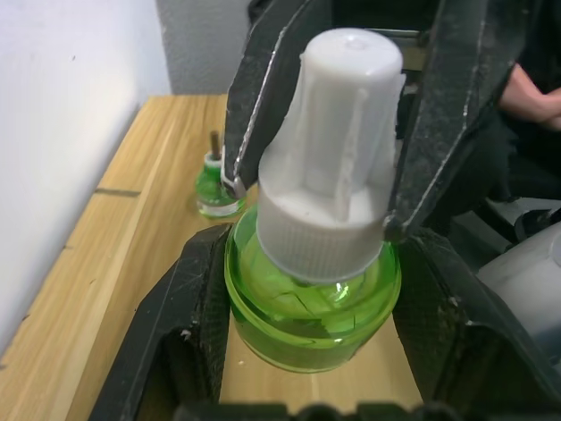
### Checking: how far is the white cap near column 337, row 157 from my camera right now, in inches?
2.1 inches

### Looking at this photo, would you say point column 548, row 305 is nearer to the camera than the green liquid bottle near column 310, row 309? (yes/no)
no

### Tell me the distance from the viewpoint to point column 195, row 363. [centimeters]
6.2 centimeters

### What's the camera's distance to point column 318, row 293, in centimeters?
6.8 centimeters

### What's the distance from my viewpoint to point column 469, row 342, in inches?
2.4 inches

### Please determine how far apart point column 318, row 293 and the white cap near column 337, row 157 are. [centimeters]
2.8 centimeters

